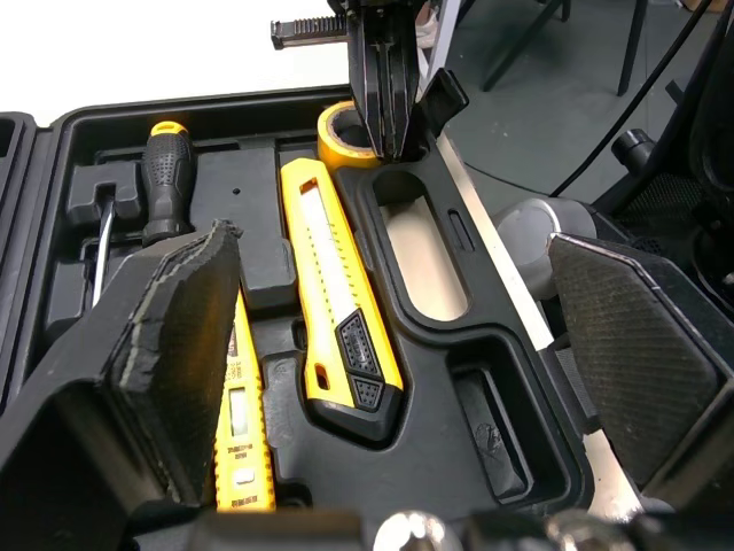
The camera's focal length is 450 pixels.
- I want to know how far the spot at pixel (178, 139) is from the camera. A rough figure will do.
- Approx. 24 cm.
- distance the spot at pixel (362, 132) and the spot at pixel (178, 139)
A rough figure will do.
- Approx. 10 cm.
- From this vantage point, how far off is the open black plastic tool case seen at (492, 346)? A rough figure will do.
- Approx. 19 cm.
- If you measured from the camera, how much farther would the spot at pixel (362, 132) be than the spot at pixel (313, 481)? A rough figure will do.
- Approx. 10 cm.
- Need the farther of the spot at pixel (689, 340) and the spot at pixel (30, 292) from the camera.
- The spot at pixel (30, 292).
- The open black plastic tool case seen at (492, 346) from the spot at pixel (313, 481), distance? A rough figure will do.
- Approx. 9 cm.
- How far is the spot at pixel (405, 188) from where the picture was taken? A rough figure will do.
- Approx. 25 cm.
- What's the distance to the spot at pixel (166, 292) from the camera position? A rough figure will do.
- Approx. 6 cm.
